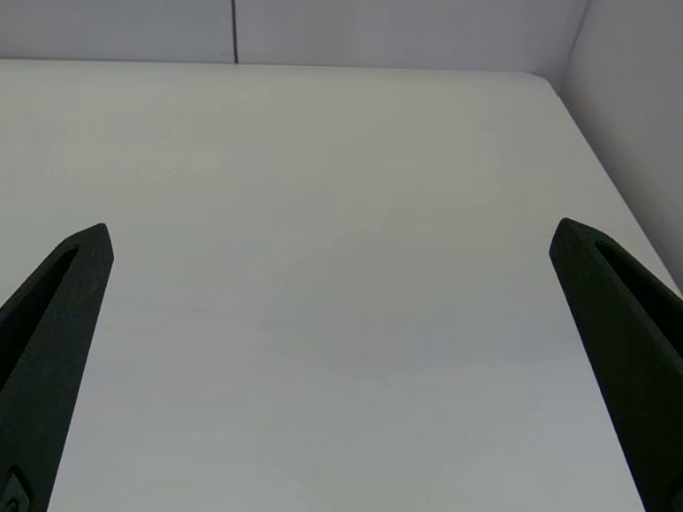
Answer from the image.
Is pixel <182, 224> or pixel <404, 173> the nearer one?

Pixel <182, 224>, it seems.

what depth is pixel <185, 408> at
Measure in cm. Round it.

Somewhere near 34cm.

Estimate how far pixel <404, 173> lies from pixel <309, 115> in the physical scene. Measure in cm. Round it.

Around 14cm, point to point.

What's the camera's distance to pixel <661, 506>? Measure in cm. Round it.

9cm.

Depth-wise, pixel <344, 235> or pixel <667, 451>: which comes first?

Looks like pixel <667, 451>.

